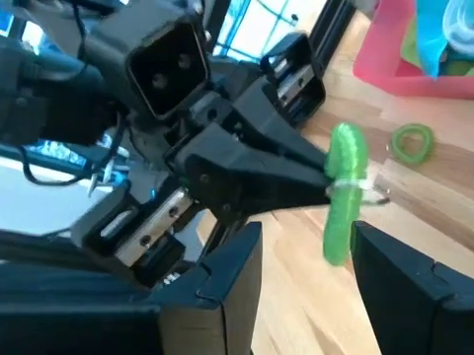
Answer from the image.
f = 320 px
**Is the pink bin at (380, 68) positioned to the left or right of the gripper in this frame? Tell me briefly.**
Relative to the gripper, the pink bin at (380, 68) is on the right.

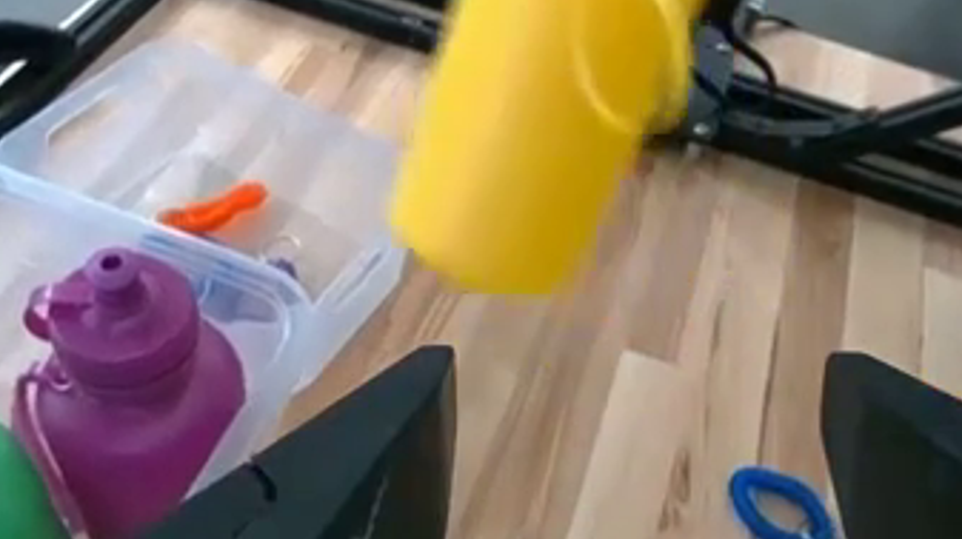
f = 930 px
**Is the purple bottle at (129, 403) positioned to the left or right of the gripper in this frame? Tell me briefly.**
Relative to the gripper, the purple bottle at (129, 403) is on the left.

